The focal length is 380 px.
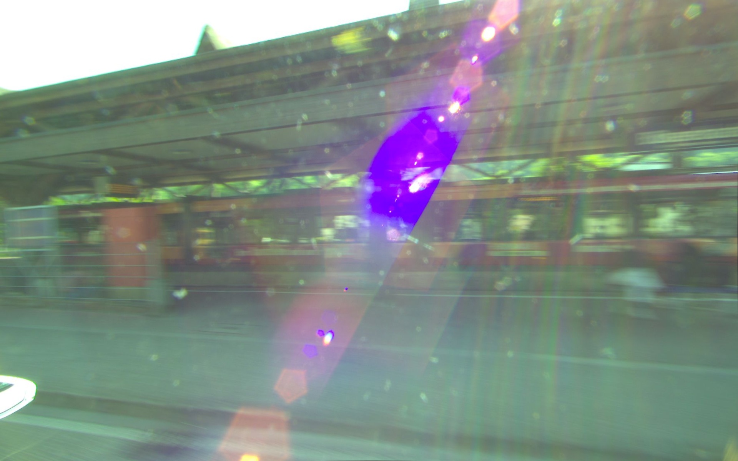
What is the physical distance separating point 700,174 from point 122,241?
16.6 meters

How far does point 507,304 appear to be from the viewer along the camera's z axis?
725 centimetres

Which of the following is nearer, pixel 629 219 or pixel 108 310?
pixel 108 310

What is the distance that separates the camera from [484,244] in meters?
14.1

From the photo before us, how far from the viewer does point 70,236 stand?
76.1 ft

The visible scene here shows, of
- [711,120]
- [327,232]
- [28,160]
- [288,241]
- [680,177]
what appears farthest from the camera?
[327,232]

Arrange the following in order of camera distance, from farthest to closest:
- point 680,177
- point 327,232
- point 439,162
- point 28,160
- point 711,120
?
point 439,162
point 327,232
point 680,177
point 28,160
point 711,120

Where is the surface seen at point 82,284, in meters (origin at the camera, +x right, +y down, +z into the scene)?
(-5.98, 0.95, 7.85)

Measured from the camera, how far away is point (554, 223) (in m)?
15.6

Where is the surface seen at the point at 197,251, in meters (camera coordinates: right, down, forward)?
(-8.17, 0.64, 17.89)

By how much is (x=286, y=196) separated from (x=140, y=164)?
7.45 m

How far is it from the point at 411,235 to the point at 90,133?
1070 centimetres

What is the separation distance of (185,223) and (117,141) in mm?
12211

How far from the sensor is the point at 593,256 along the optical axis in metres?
13.2

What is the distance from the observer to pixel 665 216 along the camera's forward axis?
14632mm

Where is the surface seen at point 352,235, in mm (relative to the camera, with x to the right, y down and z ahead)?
(-798, -105, 17709)

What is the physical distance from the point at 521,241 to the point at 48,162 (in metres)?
13.8

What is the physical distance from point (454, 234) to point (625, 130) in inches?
342

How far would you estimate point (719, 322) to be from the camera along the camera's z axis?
5.66 m

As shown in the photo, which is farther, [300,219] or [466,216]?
[300,219]

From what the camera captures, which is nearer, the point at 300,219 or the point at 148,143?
the point at 148,143

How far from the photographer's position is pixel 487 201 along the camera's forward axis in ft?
46.2

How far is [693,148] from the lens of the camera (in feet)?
18.4
